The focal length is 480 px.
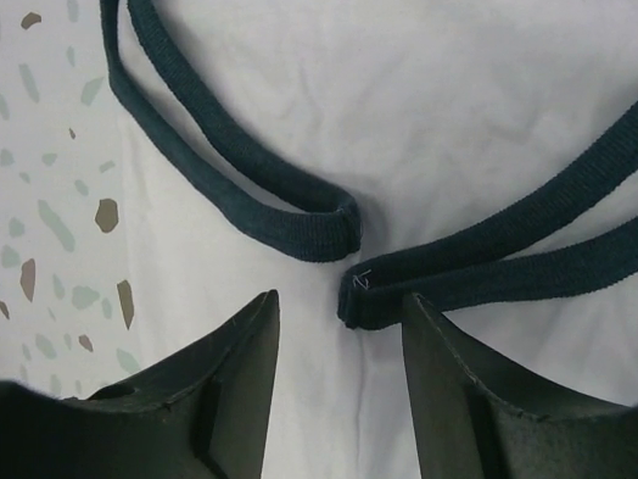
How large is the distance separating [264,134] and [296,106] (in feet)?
0.058

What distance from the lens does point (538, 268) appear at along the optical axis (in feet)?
0.466

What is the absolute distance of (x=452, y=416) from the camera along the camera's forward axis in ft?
0.264

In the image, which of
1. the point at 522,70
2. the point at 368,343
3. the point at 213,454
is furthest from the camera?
the point at 368,343

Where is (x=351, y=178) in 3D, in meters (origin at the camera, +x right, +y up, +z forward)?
(0.012, 0.022, 0.178)

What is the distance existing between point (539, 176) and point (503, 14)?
51mm

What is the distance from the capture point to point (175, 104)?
20.3 cm

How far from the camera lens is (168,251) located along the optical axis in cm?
22.5

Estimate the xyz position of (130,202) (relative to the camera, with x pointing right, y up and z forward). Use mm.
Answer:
(-88, 17, 228)

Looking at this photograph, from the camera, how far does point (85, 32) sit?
0.216m

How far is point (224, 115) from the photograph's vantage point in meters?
0.189

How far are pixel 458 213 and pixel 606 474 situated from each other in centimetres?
13.0

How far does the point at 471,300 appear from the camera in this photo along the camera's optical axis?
0.151m

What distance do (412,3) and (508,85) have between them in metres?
0.041

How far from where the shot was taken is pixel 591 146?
0.132 m

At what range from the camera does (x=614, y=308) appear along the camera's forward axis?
0.149m

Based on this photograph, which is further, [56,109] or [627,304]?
[56,109]

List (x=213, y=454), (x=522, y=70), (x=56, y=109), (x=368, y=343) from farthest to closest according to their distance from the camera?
(x=56, y=109) > (x=368, y=343) > (x=522, y=70) > (x=213, y=454)

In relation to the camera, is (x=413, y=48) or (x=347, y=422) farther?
(x=347, y=422)

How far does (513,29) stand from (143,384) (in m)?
0.140

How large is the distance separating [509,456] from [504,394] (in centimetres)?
1.9

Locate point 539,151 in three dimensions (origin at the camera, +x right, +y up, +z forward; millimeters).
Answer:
(70, 28, 148)

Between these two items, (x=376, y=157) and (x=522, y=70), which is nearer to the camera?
(x=522, y=70)
